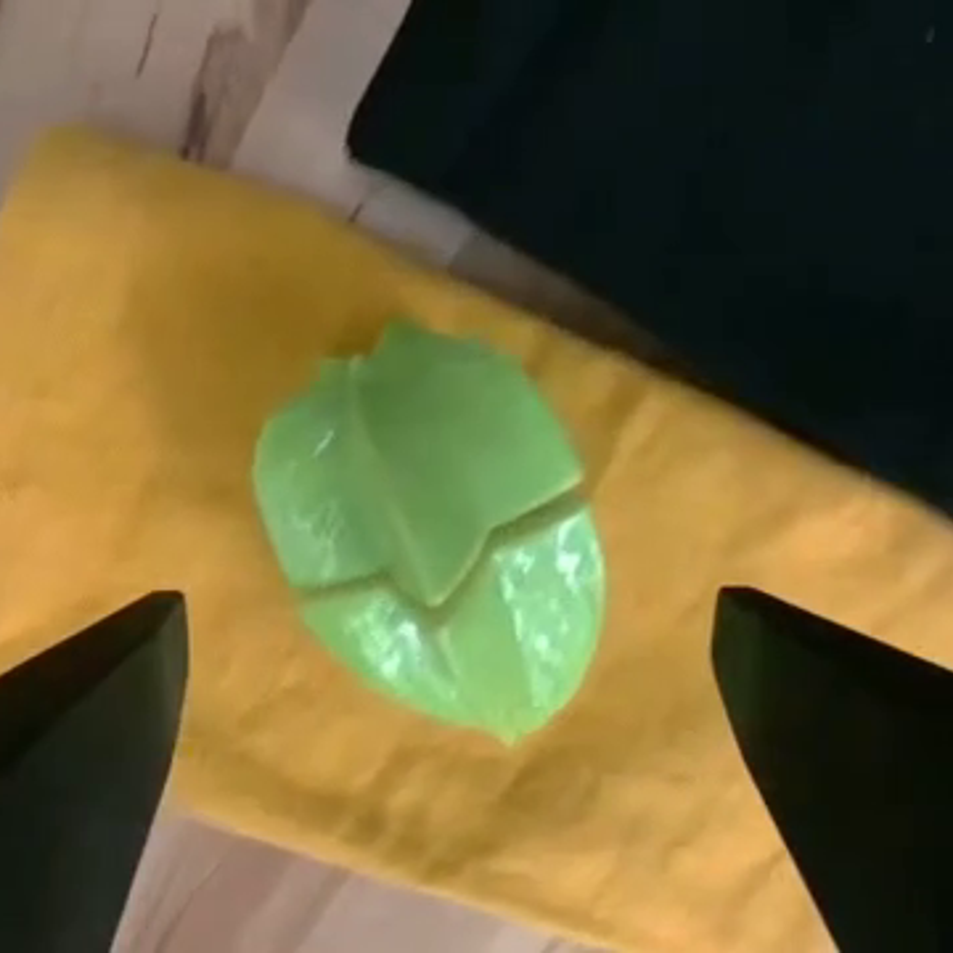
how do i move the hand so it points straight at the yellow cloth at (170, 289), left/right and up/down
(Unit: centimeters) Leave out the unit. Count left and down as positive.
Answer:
[+4.8, -3.3]
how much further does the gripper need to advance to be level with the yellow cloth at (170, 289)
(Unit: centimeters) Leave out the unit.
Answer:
5.8
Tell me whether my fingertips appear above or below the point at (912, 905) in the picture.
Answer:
above
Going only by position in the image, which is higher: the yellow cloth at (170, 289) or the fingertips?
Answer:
the yellow cloth at (170, 289)
